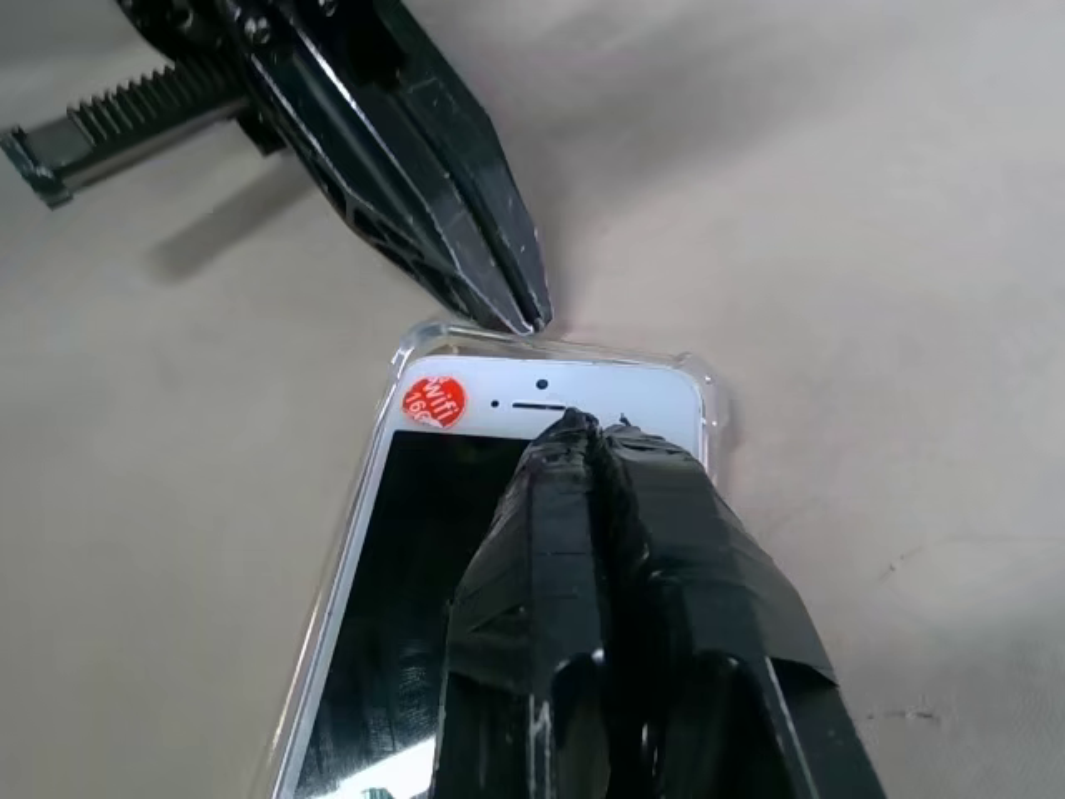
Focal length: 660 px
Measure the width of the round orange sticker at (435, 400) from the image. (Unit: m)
About 0.011 m across.
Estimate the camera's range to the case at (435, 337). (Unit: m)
Depth: 0.124 m.
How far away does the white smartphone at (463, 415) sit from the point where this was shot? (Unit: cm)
It's roughly 11.1 cm from the lens.
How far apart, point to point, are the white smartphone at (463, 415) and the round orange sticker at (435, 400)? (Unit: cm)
roughly 0.6 cm
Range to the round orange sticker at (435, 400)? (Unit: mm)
Maybe 112 mm.
